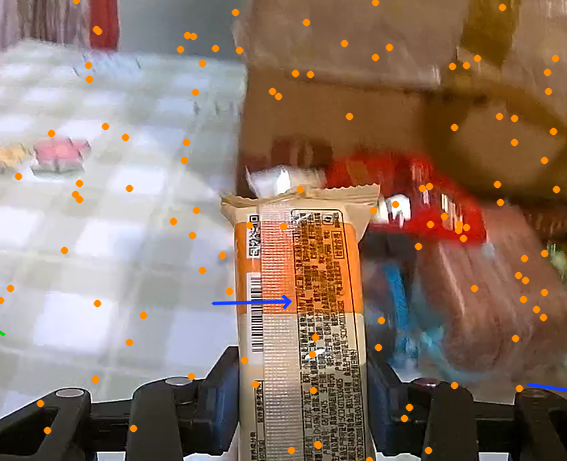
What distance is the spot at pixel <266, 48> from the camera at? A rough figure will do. The camera is 24 centimetres from the spot at pixel <266, 48>.
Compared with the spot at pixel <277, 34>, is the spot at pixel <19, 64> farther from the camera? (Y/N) Y
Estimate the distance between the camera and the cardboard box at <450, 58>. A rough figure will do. I'd estimate 24 centimetres.
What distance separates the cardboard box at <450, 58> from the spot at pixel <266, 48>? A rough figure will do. About 10 centimetres, straight-line.
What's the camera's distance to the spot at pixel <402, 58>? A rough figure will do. 24 centimetres or so.
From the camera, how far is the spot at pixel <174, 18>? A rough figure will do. Depth: 120 centimetres.
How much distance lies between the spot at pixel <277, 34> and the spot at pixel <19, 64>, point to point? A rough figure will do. I'd say 37 centimetres.
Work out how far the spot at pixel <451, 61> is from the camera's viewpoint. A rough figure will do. Looks like 24 centimetres.
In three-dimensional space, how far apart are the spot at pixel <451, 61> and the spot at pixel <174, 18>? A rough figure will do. That's roughly 113 centimetres.
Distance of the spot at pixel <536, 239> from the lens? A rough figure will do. 25 centimetres, roughly.
